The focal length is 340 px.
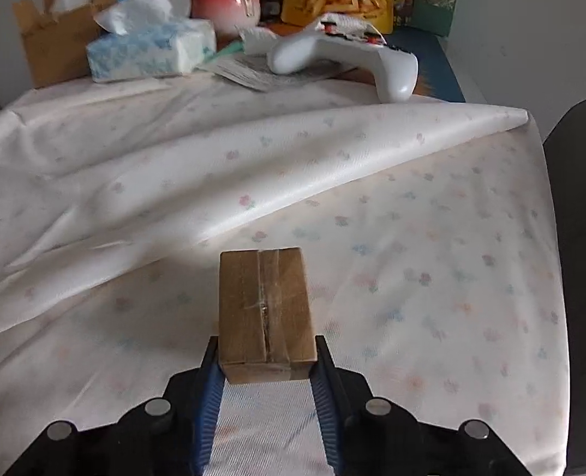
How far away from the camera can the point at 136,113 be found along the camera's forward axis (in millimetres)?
277

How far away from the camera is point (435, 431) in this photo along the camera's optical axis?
7.2 cm

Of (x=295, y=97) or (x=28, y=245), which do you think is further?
(x=295, y=97)

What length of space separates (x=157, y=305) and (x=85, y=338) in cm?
4.1

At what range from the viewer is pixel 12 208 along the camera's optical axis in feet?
0.640

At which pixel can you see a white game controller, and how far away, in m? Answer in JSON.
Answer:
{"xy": [341, 54], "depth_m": 0.293}

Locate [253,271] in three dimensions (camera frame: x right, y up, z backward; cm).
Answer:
(-1.5, -1.3, -12.7)

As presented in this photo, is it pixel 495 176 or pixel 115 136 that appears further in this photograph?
pixel 115 136

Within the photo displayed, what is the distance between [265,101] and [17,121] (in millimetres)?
303

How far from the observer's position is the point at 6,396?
4.22 inches

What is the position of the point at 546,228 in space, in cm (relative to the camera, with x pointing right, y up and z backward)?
(18.8, 1.1, -19.4)

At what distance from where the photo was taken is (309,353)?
10.4 cm

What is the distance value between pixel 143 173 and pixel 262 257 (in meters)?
0.109

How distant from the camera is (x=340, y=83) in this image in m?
0.304

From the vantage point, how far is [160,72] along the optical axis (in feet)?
1.024

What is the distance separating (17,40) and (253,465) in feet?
5.209

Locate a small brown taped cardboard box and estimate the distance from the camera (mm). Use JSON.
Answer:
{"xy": [265, 311], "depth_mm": 115}

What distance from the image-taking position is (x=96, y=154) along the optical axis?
23.4cm

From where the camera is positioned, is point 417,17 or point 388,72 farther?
point 417,17
